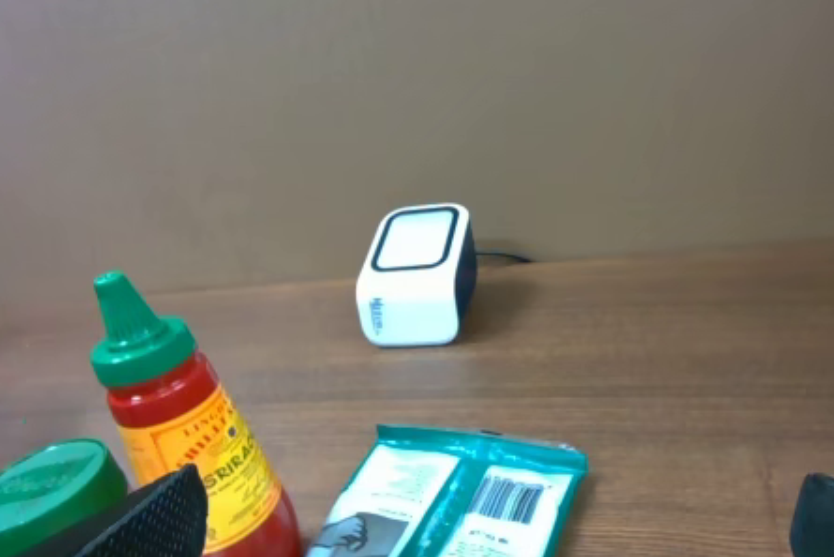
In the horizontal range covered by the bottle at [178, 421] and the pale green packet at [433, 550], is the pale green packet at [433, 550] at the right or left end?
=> Right.
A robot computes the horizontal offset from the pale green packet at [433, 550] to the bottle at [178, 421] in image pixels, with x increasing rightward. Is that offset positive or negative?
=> Negative.
